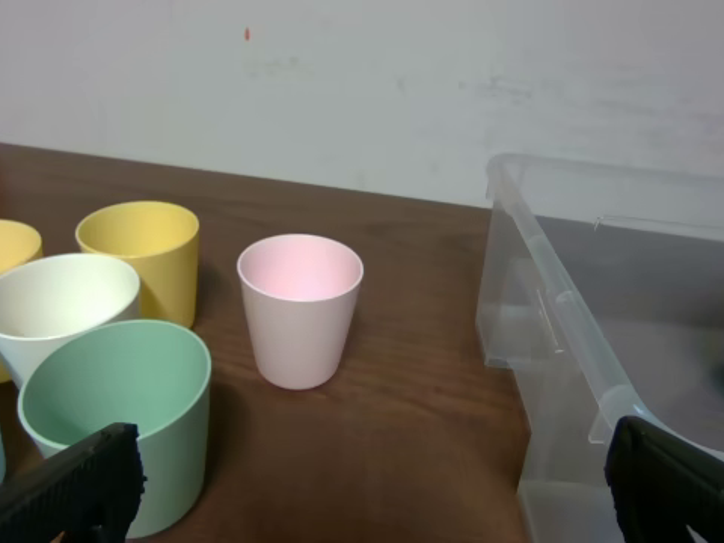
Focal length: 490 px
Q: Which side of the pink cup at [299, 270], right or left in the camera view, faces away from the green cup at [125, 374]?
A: Right.
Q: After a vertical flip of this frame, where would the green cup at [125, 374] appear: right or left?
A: Left.
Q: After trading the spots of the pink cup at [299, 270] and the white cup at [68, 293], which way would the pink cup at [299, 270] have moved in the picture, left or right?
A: Left.
